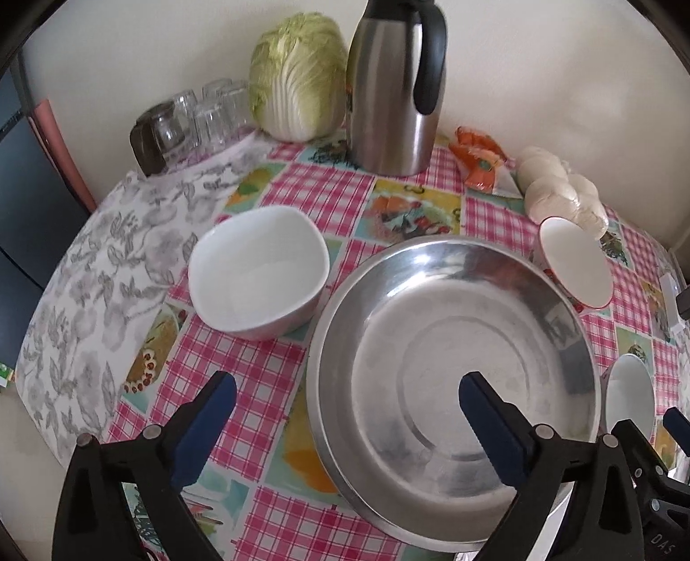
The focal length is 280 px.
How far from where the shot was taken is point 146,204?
1.127ft

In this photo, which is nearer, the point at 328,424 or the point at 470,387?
the point at 470,387

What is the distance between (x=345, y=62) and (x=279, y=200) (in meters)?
0.22

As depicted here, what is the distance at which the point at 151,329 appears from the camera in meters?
0.23

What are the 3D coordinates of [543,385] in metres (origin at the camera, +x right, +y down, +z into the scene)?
(0.162, 0.082, 0.167)

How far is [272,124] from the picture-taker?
35.0 cm

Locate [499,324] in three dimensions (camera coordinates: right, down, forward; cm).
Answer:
(13.2, 3.6, 20.5)

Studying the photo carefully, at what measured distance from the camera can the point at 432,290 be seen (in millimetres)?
218

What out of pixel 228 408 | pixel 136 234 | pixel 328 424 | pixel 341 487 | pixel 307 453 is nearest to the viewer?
pixel 228 408

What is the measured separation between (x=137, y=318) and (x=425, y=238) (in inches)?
12.06

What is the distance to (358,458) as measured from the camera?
5.57 inches

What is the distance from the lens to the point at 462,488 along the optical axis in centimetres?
13.2

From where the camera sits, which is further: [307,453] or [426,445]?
[307,453]

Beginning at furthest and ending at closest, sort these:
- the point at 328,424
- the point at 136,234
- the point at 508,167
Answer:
the point at 508,167
the point at 136,234
the point at 328,424

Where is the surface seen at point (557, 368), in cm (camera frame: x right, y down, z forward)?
(18.4, 7.3, 17.5)

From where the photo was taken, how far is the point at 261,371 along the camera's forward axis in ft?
0.70

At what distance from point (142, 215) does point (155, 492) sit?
425 millimetres

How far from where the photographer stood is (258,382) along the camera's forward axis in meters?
0.21

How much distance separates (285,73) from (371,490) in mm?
423

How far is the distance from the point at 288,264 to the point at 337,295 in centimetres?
9.9

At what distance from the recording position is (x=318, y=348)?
0.531 ft

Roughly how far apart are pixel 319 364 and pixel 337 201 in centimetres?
21.7

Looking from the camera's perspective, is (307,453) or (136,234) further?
(136,234)
